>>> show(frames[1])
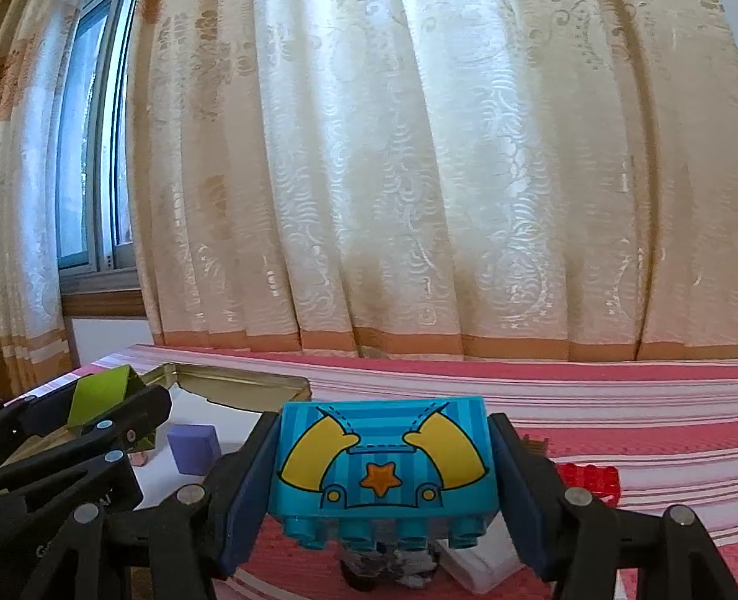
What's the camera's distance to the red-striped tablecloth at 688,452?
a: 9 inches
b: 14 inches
a
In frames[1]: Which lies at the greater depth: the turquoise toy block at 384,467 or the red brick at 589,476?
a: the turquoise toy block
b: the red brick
b
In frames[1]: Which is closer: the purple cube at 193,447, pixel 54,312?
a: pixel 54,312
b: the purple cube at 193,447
b
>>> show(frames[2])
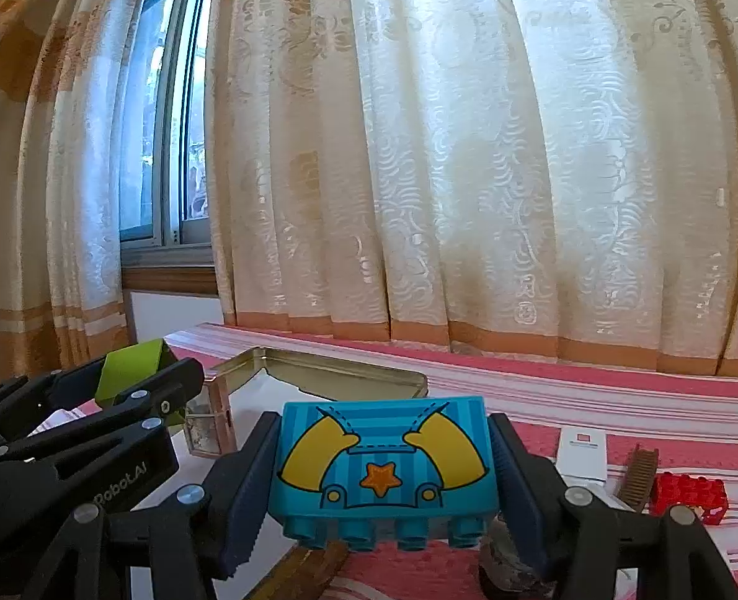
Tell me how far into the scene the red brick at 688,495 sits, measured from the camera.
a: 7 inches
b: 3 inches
a
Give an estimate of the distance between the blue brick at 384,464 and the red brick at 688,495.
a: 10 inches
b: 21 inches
a
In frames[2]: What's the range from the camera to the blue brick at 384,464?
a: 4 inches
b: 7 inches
a
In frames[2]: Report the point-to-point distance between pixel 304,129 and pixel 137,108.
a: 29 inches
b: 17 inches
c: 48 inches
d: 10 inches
a
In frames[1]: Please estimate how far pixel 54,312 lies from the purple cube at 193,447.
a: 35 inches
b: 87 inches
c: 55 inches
a
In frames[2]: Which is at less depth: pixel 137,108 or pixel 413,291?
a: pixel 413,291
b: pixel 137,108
a
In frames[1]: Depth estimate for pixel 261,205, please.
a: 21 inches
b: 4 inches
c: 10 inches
a
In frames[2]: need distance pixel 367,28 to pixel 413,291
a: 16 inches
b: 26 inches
a
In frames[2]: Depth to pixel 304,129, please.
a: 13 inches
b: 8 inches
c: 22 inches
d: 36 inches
c
